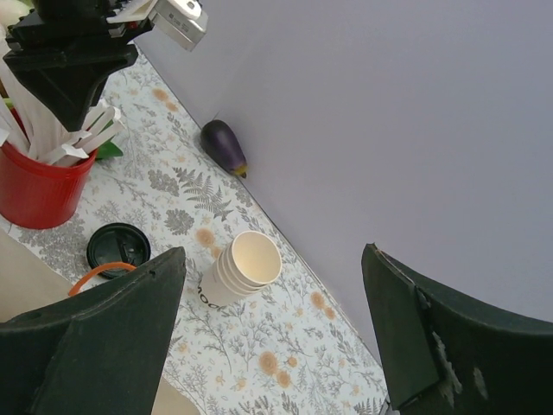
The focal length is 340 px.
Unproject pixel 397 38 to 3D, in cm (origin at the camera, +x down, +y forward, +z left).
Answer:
(-29.1, 56.6, -20.4)

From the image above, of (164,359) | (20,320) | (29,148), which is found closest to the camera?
(20,320)

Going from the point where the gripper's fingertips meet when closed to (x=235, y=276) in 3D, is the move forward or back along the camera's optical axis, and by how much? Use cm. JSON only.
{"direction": "forward", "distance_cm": 34.1}

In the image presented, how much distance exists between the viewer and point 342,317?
2.569 feet

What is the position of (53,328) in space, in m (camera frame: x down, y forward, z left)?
(0.022, 0.064, 0.042)

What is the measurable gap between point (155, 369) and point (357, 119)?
0.611 meters

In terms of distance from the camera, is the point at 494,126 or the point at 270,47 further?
the point at 270,47

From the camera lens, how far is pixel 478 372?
6.4cm

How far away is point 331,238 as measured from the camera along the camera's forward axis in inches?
30.01

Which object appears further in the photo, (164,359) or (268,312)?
(268,312)

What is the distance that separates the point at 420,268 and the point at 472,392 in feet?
2.161

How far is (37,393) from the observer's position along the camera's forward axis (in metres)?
0.062

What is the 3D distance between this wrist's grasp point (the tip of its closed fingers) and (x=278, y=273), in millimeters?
374

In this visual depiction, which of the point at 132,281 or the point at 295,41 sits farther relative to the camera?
the point at 295,41

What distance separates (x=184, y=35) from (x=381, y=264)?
0.811 feet

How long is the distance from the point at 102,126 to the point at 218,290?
0.946 feet

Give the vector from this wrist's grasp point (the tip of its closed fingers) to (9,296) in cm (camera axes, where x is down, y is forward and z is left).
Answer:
(5.0, 12.2, 21.4)

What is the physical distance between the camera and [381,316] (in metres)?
0.122

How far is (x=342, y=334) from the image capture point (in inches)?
29.79

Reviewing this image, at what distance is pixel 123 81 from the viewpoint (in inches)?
30.09

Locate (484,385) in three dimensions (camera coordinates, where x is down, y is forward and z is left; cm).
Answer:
(3.2, 6.3, -3.9)

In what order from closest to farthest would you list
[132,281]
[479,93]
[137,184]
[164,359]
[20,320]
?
[20,320]
[132,281]
[164,359]
[479,93]
[137,184]

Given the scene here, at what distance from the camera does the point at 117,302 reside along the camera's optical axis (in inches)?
3.45

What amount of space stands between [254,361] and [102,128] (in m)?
0.446

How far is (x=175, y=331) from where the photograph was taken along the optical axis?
0.542 m

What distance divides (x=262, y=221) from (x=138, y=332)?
69.4cm

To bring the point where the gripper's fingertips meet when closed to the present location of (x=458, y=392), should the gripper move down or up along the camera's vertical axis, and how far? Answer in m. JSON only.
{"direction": "down", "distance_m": 0.020}
